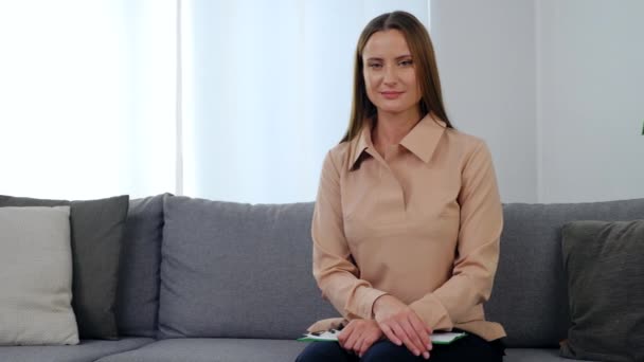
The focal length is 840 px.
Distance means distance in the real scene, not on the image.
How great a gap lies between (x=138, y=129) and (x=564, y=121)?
192 cm

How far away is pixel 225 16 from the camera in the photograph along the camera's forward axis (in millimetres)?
3852

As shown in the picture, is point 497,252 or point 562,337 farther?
point 562,337

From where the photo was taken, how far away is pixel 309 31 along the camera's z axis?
3.78 meters

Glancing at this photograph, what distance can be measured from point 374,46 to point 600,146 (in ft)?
5.61

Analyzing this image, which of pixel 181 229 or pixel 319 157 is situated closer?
pixel 181 229

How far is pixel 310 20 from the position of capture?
3.78 meters

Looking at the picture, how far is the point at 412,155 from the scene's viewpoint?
2004 millimetres

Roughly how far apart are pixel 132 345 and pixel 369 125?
39.2 inches

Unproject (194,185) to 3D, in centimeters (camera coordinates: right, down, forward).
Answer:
(-59, 2, 387)

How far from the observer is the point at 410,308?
5.80ft

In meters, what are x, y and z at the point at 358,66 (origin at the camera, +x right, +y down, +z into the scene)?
(0.09, -0.29, 2.10)

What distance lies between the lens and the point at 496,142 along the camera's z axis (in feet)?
12.2

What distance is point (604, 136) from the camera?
3346mm

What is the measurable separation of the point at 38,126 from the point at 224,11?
1005 mm

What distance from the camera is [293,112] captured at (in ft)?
12.4

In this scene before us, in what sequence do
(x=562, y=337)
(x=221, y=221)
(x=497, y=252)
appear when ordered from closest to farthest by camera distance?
(x=497, y=252) < (x=562, y=337) < (x=221, y=221)

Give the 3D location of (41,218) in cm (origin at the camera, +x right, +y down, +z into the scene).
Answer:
(-86, 12, 258)

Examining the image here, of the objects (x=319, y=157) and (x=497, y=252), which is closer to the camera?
(x=497, y=252)

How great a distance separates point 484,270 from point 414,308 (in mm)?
193

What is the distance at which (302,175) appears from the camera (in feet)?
12.4

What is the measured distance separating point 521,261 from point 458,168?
491 millimetres

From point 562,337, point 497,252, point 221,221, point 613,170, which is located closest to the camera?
point 497,252
